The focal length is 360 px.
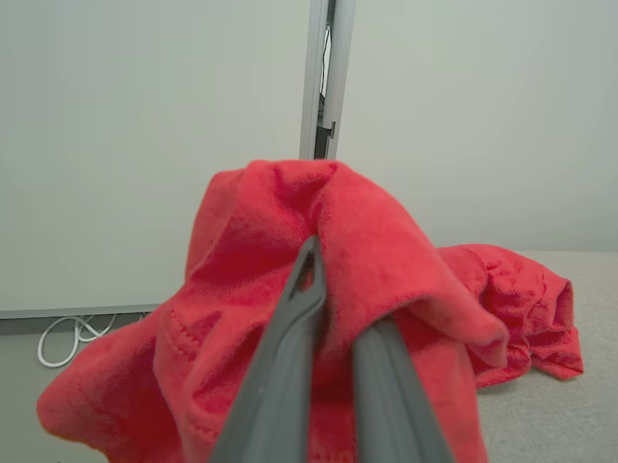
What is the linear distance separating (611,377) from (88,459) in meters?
0.729

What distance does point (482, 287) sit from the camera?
273 mm

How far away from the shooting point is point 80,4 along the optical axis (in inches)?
21.94

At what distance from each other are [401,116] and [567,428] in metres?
0.603

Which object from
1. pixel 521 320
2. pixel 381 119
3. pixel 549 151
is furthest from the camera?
pixel 549 151

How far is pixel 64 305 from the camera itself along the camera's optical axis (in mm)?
777

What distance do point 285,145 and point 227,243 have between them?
2.080ft

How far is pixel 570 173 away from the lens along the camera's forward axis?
2.748 feet

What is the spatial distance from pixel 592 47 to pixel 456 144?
0.361 m

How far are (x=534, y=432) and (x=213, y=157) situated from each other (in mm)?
639

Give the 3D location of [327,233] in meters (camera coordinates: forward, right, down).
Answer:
(0.085, 0.004, 0.000)

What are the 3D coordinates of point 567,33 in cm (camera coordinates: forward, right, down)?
(68.0, 53.9, -41.5)

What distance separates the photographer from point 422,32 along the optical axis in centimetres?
64.5

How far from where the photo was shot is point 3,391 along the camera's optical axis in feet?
2.215

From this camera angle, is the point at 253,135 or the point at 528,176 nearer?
the point at 253,135

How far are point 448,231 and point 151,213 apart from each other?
26.50 inches

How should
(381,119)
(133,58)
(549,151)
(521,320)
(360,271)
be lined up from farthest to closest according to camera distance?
(549,151), (381,119), (133,58), (521,320), (360,271)

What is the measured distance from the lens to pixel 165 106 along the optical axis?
0.642 metres

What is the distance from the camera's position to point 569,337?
295 millimetres

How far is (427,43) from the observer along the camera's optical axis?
0.655 m

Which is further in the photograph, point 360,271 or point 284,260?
point 284,260

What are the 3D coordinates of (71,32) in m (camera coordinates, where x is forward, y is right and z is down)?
(0.572, -0.377, -0.316)

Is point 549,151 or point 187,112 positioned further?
point 549,151
